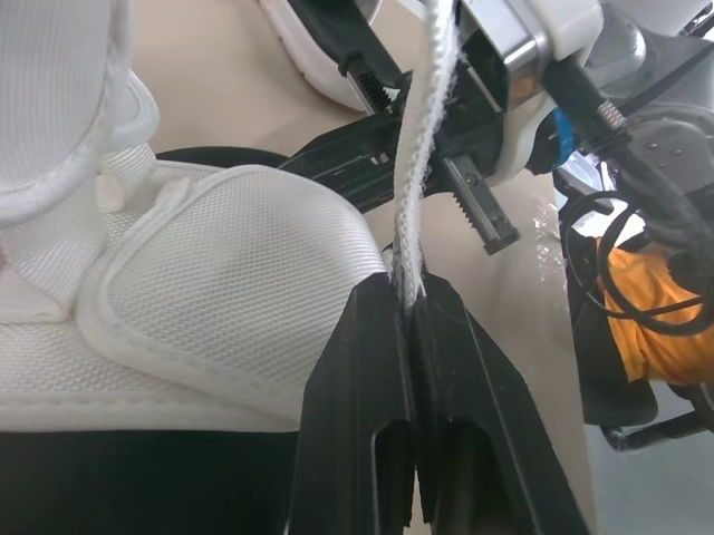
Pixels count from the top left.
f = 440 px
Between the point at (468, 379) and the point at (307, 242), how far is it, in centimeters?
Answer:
6.9
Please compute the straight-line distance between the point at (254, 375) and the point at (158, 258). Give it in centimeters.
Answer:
3.9
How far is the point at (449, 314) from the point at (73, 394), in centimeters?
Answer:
7.8
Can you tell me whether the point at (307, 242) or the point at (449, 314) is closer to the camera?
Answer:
point at (449, 314)
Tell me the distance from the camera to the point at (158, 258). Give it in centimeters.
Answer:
10.7
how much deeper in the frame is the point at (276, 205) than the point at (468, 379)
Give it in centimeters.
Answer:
6.6
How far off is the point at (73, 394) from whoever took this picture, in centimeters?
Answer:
9.0
